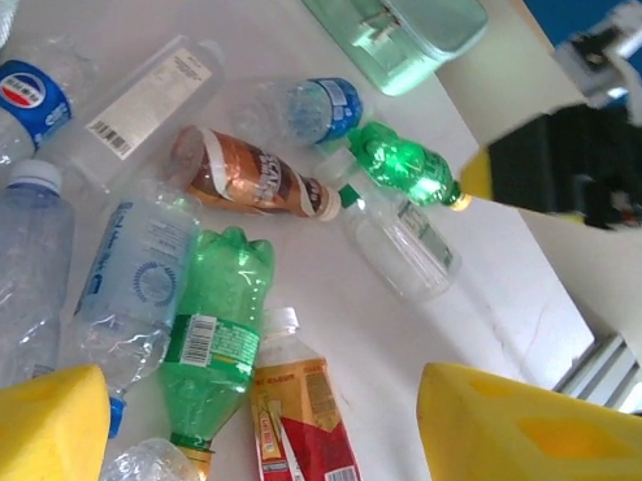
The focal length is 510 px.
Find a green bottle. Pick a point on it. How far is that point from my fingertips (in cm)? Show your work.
Where the fingertips would meet: pixel (262, 391), depth ≈ 9.4 cm
Green bottle: pixel (215, 338), depth ≈ 31.7 cm
Ahead = object depth - fingertip depth = 31.7 - 9.4 = 22.3 cm
Right of the fingertips ≈ -2.6 cm
Down from the fingertips ≈ 5.1 cm
Distance = √(ahead² + right² + down²) = √(22.3² + (-2.6)² + 5.1²) = 23.0 cm
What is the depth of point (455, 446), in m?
0.078
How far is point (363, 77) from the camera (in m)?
0.645
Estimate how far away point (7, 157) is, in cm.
31.4
